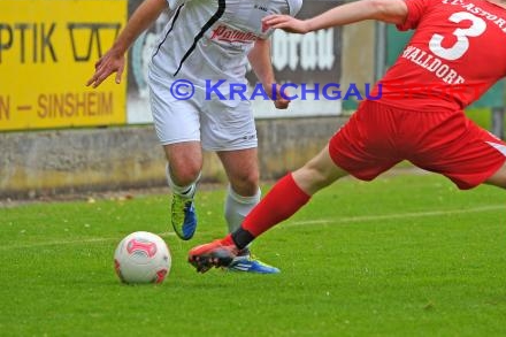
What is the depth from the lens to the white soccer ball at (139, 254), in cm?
1589.8
